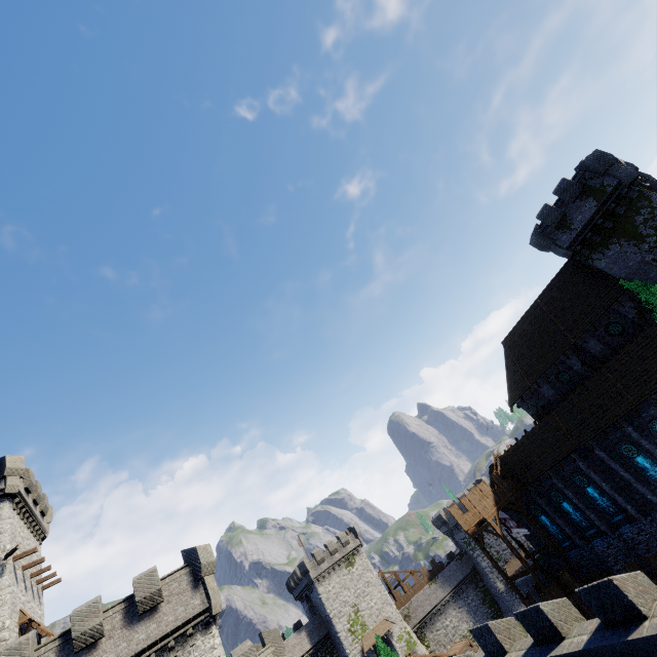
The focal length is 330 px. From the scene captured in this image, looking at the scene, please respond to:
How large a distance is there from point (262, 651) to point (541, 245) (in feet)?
128

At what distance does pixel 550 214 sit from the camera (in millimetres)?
28047

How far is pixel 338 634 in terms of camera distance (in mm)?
46062

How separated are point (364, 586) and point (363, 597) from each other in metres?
1.44

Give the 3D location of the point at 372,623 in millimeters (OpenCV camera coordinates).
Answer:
(6371, 43097, 47969)

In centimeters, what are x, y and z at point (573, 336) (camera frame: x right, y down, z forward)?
(2161, 68, 2900)

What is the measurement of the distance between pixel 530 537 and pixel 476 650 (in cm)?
2718

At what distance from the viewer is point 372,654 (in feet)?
149

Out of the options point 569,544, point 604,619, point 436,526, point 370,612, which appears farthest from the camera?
point 436,526

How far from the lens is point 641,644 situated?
317 inches

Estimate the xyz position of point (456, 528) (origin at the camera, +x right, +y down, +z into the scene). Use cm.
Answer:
(2263, 3535, 5816)

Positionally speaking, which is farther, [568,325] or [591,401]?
[568,325]

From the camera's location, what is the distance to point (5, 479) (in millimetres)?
26641

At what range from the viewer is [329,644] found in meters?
47.3

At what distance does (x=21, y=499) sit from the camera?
27.6 metres

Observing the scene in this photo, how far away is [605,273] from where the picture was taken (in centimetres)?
2730

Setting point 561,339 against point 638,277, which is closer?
point 638,277

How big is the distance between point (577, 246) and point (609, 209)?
10.6 ft

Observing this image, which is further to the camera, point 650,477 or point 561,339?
point 561,339

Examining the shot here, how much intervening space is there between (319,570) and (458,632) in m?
23.4

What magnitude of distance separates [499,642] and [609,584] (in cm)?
589

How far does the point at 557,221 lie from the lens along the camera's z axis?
27.9 m

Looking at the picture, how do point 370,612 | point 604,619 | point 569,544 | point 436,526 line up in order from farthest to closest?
1. point 436,526
2. point 370,612
3. point 569,544
4. point 604,619
